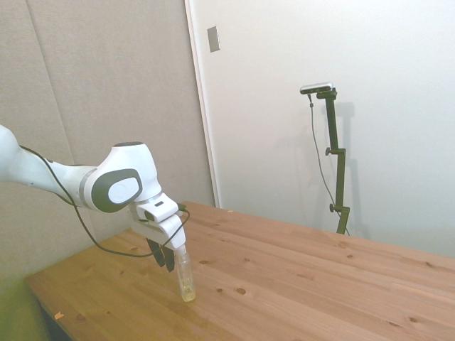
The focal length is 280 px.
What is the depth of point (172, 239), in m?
0.639
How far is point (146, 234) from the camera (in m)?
0.722
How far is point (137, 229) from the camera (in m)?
0.753
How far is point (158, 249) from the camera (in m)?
0.757
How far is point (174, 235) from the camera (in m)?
0.643
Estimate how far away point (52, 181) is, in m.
0.588
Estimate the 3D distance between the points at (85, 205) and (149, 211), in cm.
13.0
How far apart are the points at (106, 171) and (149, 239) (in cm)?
25.1
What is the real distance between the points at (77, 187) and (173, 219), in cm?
21.0
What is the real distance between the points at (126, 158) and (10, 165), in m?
0.207
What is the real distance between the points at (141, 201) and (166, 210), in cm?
6.1
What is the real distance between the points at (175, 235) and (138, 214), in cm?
10.0
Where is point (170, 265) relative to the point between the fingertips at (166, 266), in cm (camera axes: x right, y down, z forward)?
1.6, -1.2, -3.1
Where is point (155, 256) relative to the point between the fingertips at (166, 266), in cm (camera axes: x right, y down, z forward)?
-3.1, -2.4, 0.1
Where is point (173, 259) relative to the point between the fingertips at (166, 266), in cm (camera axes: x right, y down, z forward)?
2.4, -2.5, -2.7
